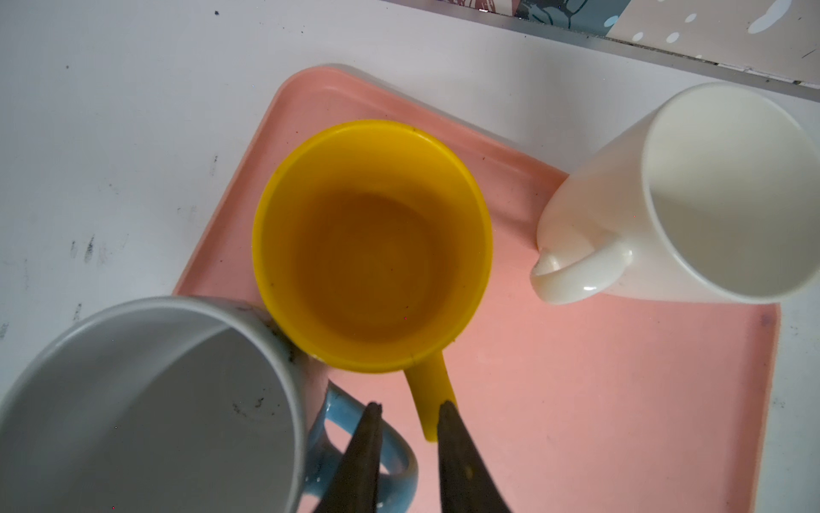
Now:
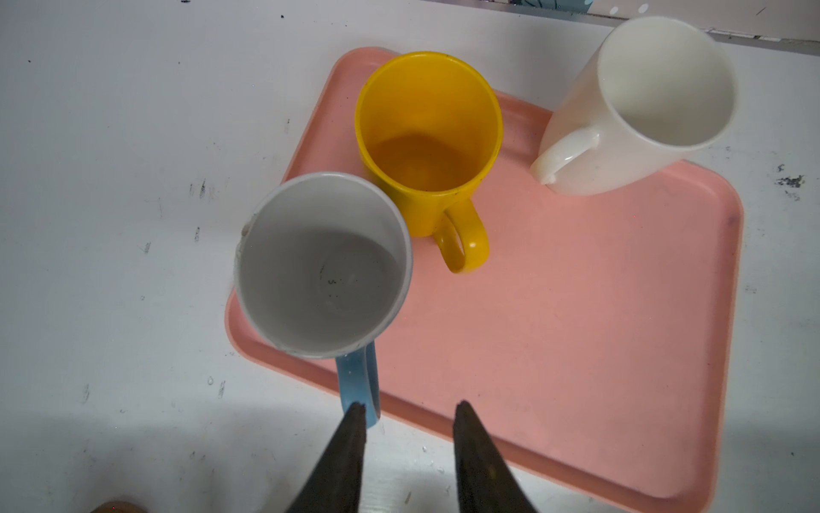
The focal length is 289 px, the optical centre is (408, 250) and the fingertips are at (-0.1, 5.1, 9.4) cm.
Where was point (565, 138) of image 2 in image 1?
[589, 261]
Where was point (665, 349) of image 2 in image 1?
[677, 482]
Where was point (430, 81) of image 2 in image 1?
[391, 158]
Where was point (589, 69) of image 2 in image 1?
[625, 146]
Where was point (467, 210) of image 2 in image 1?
[437, 370]
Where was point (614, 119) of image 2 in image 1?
[660, 242]
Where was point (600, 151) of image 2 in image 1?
[629, 270]
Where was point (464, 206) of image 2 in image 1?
[433, 362]
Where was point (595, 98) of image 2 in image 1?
[636, 207]
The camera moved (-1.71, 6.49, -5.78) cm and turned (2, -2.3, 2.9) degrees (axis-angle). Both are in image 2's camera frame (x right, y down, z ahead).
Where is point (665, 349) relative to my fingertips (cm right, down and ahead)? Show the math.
Match in image 1: (677, 482)
Lens distortion: small
Corrected for the turn = (677, 482) rotated by (-2, 2.3, -2.9) degrees = (721, 494)
Disparity in y = 494 − 349 = 145 px
Pixels from centre = 494 − 250 = 244 px
Depth = (focal length × move down − pixels from centre × move ahead) / disparity = (289 × 6.49 − 244 × (-5.78)) / 145 = (1875.61 − (-1410.32)) / 145 = 3285.93 / 145 = 22.7 cm
Right of the camera ≈ 20.3 cm
Down from the camera ≈ 7.3 cm
Offset = (right, down, depth) − fingertips = (20.3, 7.3, 22.7) − (-0.1, 5.1, 9.4) = (20.4, 2.2, 13.3) cm
Would closing now pinch that exact spot? no
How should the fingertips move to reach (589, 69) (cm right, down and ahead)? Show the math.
Match in image 1: (625, 146)
Lens distortion: small, but non-square pixels can throw off triangulation
Depth ≈ 17.2 cm
Right of the camera ≈ 10.8 cm
Down from the camera ≈ -10.1 cm
Offset = (right, down, depth) − fingertips = (10.8, -10.1, 17.2) − (-0.1, 5.1, 9.4) = (10.9, -15.2, 7.8) cm
Would closing now pinch that exact spot? no
